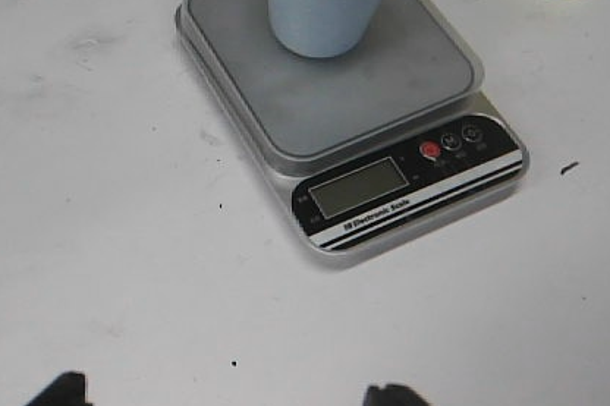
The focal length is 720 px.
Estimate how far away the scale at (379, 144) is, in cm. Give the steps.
Actual size ≈ 14.5 cm
Opposite edges: (251, 150), (450, 29)
Apparent size = √((450 - 251)² + (150 - 29)²) = 233 px
Depth = focal length · actual size / apparent size = 720 · 14.5 / 233 = 44.8 cm
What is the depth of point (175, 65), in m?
0.46
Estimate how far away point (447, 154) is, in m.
0.41
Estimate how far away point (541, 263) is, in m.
0.41
